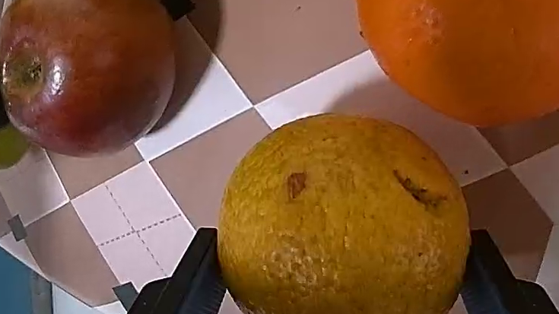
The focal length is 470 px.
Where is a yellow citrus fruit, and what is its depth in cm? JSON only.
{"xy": [345, 236], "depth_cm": 8.5}
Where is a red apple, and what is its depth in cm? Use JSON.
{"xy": [87, 61], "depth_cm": 11.8}
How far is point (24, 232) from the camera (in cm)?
19.2
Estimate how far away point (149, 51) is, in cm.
13.2
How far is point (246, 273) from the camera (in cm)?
9.2
